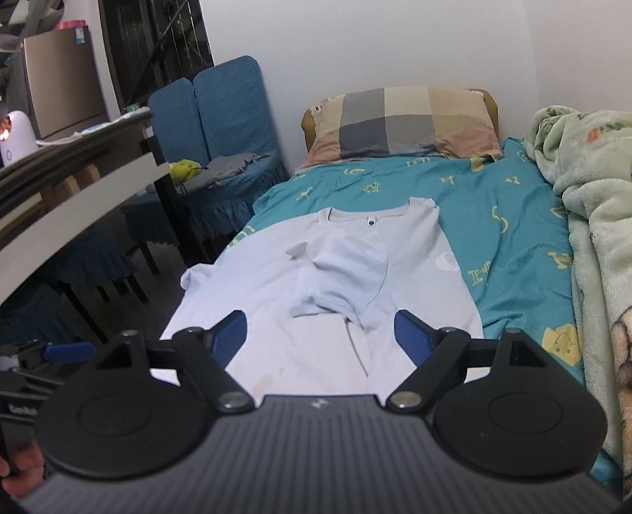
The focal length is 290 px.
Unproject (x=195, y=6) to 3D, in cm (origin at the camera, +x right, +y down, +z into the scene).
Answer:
(-71.2, -134.5, 113.4)

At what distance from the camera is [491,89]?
1.031 metres

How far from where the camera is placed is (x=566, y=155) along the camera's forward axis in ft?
1.377

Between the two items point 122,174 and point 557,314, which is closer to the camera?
point 557,314

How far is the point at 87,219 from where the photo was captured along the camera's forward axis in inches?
21.88

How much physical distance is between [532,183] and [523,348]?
73.2 centimetres

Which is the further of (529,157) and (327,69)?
(327,69)

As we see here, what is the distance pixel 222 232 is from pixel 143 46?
1.422m

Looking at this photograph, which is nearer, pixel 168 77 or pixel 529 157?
pixel 529 157

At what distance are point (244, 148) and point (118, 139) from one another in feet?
2.490

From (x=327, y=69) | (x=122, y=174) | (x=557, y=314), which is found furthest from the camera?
(x=327, y=69)

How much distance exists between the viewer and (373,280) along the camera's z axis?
38.8 centimetres

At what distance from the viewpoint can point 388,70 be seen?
3.657ft

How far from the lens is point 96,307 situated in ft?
4.230

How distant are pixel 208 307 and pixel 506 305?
44.3 centimetres

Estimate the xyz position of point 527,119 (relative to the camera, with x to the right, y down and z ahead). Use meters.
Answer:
(0.978, -0.594, 1.049)

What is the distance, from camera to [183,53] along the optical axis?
1.334m

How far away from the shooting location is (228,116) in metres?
1.324

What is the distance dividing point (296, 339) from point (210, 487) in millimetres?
331

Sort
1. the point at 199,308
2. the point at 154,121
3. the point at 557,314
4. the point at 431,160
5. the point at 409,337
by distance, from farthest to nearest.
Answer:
the point at 154,121 → the point at 431,160 → the point at 199,308 → the point at 557,314 → the point at 409,337

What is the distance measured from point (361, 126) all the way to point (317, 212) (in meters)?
0.520

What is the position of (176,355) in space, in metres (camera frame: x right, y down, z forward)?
(-0.044, 0.033, 0.077)

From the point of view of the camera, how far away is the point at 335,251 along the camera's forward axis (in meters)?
0.450
